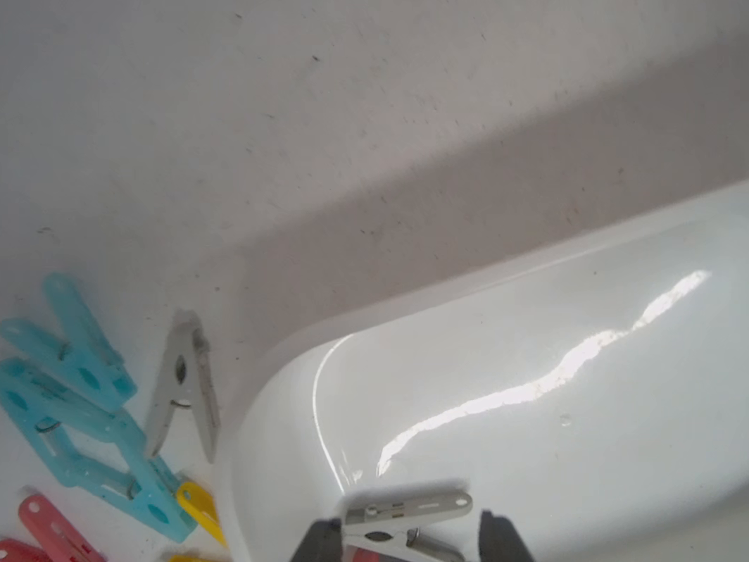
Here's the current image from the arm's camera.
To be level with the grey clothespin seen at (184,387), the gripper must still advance 0.096 m.
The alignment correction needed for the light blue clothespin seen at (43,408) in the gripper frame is 0.141 m to the left and 0.058 m down.
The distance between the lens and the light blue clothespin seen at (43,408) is 0.201 m.
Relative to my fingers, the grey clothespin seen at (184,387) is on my left.
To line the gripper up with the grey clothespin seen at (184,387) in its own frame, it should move 0.083 m to the left and 0.054 m down.
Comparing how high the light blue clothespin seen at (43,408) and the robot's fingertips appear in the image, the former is higher.
